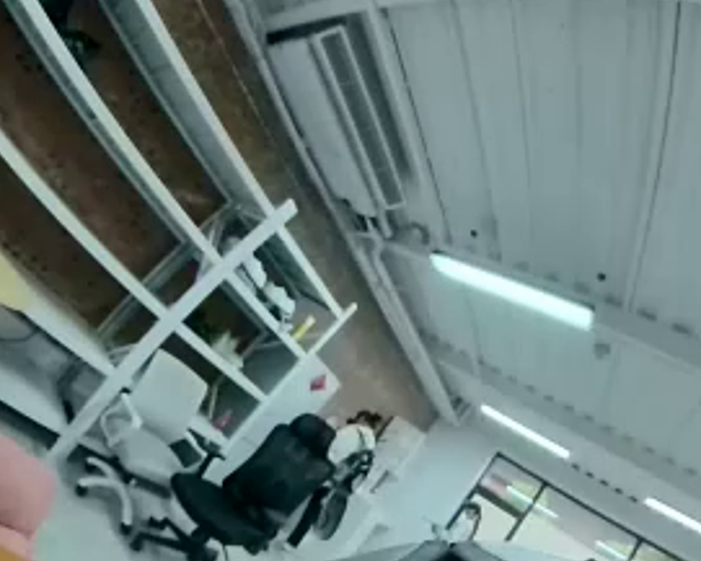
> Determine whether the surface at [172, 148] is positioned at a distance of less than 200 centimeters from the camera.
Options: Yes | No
No
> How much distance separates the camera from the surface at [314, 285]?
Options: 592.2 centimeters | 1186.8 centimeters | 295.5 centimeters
295.5 centimeters
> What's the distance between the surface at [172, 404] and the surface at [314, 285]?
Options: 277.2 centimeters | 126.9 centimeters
126.9 centimeters
